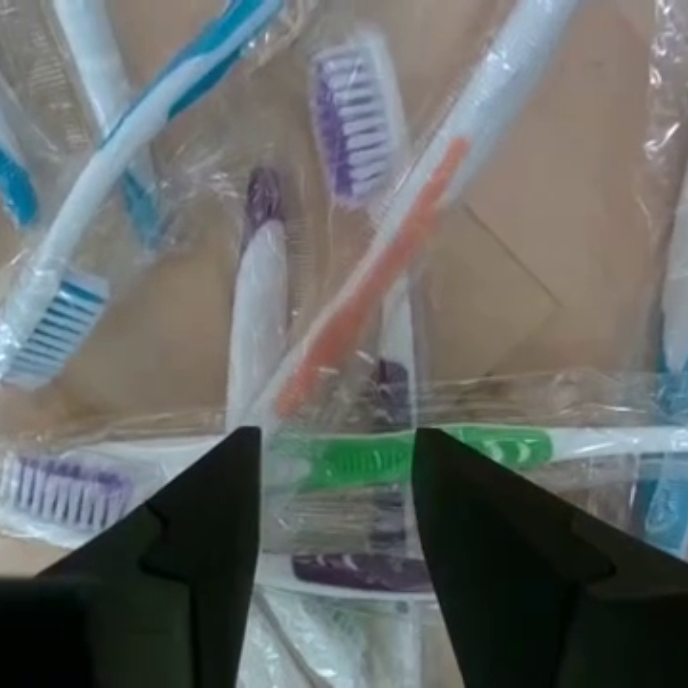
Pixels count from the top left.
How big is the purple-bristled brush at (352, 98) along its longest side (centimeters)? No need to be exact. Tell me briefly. At its longest, the purple-bristled brush at (352, 98) measures roughly 3 cm.
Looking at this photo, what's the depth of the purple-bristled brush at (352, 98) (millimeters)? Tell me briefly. Seen from the camera, the purple-bristled brush at (352, 98) lies at a depth of 115 mm.
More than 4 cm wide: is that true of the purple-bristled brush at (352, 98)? No
